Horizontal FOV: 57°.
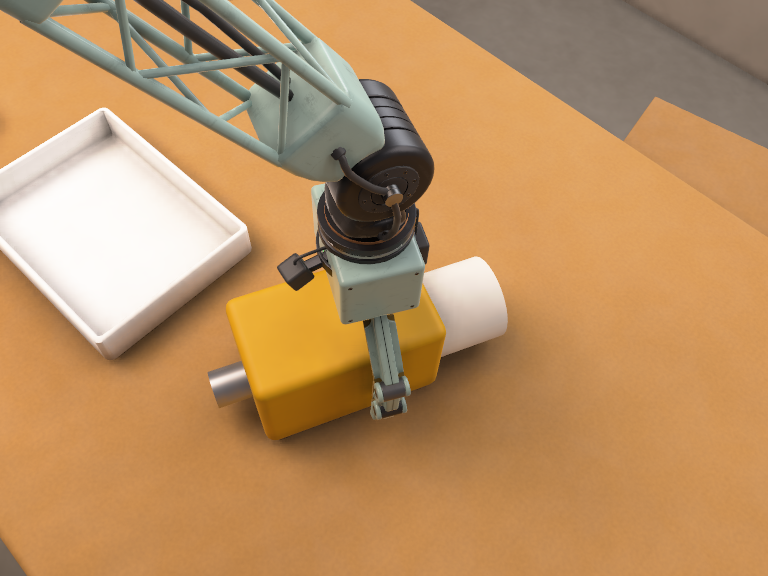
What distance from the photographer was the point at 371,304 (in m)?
0.668

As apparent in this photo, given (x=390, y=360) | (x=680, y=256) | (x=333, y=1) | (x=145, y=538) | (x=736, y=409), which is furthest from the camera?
(x=333, y=1)

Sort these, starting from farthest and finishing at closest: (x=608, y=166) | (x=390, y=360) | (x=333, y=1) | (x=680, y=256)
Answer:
(x=333, y=1), (x=608, y=166), (x=680, y=256), (x=390, y=360)

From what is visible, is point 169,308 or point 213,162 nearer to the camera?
point 169,308

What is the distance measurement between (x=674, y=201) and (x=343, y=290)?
0.646 m

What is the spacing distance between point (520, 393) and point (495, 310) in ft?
0.402

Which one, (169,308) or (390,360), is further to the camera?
(169,308)

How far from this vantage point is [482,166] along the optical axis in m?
1.081

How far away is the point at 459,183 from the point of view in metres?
1.062

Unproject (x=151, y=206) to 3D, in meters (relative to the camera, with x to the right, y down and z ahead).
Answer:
(-0.331, -0.116, 1.014)

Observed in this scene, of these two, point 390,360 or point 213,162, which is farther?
point 213,162

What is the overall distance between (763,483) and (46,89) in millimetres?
1165

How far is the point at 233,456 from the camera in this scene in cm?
83.6

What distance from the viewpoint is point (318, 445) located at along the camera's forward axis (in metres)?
0.846

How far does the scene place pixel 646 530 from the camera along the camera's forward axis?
2.649ft

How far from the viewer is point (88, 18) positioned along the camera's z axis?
122.5cm

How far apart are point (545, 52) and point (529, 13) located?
0.644 ft

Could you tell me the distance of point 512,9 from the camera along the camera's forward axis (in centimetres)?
243.6

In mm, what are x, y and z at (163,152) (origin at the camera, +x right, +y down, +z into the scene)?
(-333, -204, 1074)

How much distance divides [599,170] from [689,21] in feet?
5.232

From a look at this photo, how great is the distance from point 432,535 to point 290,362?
0.837 ft

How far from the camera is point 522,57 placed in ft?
7.584

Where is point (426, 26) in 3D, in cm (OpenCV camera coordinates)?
(7.4, -45.7, 124.4)
